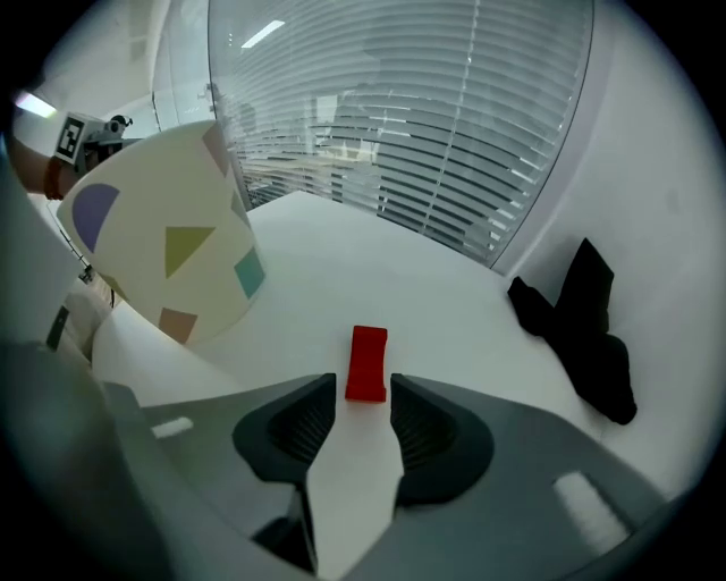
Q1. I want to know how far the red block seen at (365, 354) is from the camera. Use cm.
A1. 14.8 cm.

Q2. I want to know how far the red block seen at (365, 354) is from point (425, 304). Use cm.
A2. 10.5 cm.

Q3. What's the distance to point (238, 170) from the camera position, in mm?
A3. 615 mm.

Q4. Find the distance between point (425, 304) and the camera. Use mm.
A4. 209 mm.

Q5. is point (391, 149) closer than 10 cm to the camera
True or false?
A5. False.

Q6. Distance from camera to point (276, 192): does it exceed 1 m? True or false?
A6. False.

